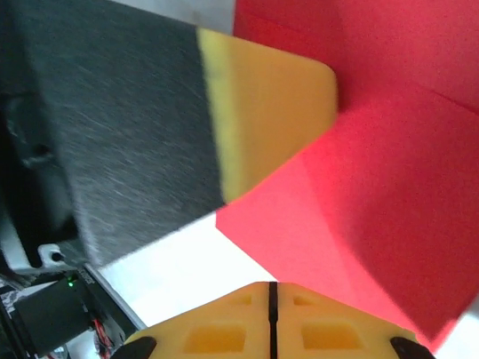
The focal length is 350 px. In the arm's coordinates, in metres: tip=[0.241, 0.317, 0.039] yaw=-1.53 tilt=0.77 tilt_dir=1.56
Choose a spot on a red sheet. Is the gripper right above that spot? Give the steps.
Red sheet: pixel (395, 216)
Going straight down, the gripper lands at: (337, 250)
Gap right in the image ≈ 0.017 m
Gap up in the image ≈ 0.019 m
Image right, in the arm's axes = (cos(yaw), sin(yaw)) = (cos(-1.53), sin(-1.53)) = (0.041, -0.999)
Image up, in the arm's axes = (-sin(yaw), cos(yaw)) = (0.999, 0.041)
Move = gap right · image right + gap up · image up = 0.017 · (0.041, -0.999) + 0.019 · (0.999, 0.041) = (0.020, -0.016) m
New position = tip + move = (0.241, 0.317) + (0.020, -0.016) = (0.261, 0.301) m
Length of the move = √(0.020² + (-0.016)²) = 0.026 m
Lined up (within 0.02 m)? 0.026 ≥ 0.02, so no
